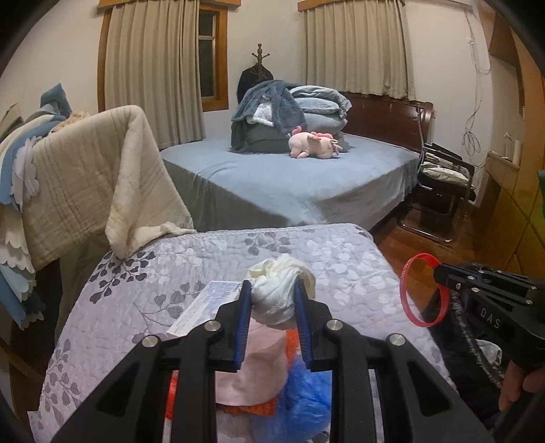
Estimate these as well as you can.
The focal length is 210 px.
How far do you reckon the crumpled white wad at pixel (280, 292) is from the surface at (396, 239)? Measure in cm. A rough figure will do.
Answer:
Approx. 138 cm
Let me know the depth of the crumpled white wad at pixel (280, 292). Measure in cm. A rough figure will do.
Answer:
Approx. 12 cm
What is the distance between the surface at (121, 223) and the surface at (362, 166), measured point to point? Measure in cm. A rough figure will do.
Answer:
Approx. 111 cm
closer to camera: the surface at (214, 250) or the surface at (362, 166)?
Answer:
The surface at (214, 250)
